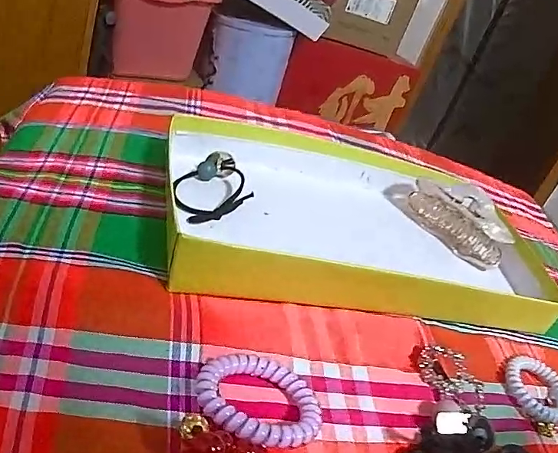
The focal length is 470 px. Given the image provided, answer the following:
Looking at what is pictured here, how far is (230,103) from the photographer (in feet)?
1.512

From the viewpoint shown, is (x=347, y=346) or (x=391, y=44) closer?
(x=347, y=346)

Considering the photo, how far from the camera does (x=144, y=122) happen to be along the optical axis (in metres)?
0.378

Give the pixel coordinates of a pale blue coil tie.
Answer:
[536, 390]

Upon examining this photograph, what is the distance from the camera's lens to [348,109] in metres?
1.306

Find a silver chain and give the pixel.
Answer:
(447,371)

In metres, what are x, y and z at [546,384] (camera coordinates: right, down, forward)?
(0.182, 0.094, 0.268)

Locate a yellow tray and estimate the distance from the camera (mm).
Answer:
[340,279], 240 mm

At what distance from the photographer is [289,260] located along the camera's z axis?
22.7cm

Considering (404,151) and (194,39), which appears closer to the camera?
(404,151)

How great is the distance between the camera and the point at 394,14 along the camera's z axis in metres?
1.162

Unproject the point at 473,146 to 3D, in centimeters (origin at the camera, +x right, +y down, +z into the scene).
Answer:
(90.3, -42.2, 209.7)

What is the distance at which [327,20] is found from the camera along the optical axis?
41.00 inches

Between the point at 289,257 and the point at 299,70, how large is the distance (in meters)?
1.033

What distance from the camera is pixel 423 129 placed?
6.498 ft

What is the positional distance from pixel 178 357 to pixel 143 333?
20mm

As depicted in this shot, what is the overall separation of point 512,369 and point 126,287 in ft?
0.755

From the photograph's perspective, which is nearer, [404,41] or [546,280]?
[546,280]

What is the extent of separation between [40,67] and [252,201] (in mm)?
525

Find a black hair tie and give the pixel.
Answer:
[209,183]

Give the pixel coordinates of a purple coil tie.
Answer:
(259, 402)

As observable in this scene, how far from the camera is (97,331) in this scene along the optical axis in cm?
19.3
